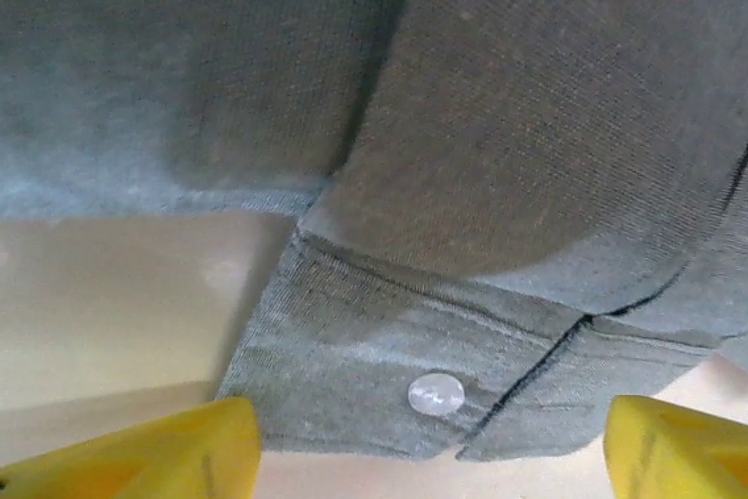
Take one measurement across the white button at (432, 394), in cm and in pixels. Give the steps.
Physical span ≈ 1.2 cm
Edges: (407, 394), (464, 394)
Span in pixels = 464 − 407 = 57 px
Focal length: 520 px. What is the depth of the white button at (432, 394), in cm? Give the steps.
Depth = focal length × physical span ÷ span in pixels = 520 × 1.2 ÷ 57 = 10.9 cm
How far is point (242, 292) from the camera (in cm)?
8.8
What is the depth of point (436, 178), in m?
0.077
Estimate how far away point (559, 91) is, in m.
0.076
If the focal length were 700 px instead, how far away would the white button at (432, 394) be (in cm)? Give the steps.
Depth = focal length × physical span ÷ span in pixels = 700 × 1.2 ÷ 57 = 14.7 cm
